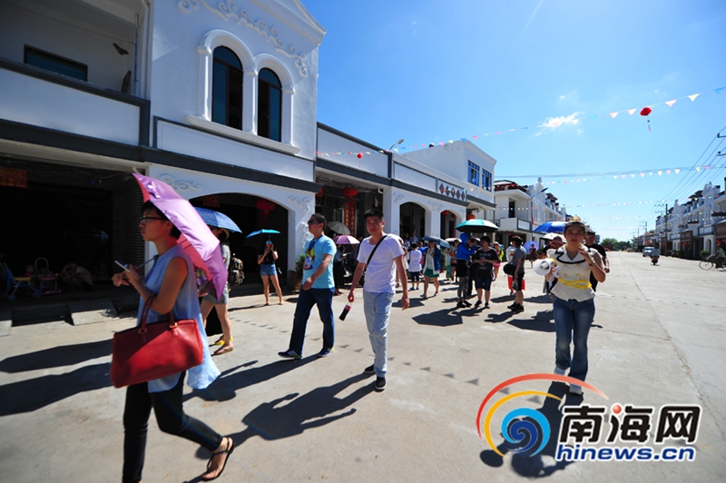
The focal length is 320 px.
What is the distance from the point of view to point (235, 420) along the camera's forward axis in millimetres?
2645

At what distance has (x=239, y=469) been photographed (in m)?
2.09

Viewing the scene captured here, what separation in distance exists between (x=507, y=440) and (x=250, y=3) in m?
10.5

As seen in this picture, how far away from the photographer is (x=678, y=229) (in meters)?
57.3

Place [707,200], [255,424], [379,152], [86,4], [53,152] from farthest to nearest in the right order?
[707,200], [379,152], [86,4], [53,152], [255,424]

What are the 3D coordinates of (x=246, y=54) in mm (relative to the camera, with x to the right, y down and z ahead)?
(-3048, -4897, 8328)

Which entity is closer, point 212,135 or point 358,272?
point 358,272

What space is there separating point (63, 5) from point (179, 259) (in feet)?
32.4

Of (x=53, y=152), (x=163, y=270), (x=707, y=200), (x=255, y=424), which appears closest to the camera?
(x=163, y=270)

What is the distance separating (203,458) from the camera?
2.21 m

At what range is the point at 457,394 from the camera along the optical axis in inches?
122

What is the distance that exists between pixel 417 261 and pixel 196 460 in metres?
7.37

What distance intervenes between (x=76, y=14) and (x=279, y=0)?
4892mm

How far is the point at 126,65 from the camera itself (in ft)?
28.5

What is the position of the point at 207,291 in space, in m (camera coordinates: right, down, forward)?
(-0.98, 0.32, 2.01)

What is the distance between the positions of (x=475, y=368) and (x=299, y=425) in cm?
218

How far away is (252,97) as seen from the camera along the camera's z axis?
847cm

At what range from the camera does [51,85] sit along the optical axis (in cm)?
573

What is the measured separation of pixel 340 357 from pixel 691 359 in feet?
14.7

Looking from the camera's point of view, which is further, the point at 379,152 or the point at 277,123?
the point at 379,152

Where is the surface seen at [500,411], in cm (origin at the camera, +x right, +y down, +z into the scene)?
(120, 149, 279)

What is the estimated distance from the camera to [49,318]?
19.9 feet

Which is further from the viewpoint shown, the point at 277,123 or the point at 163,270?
the point at 277,123
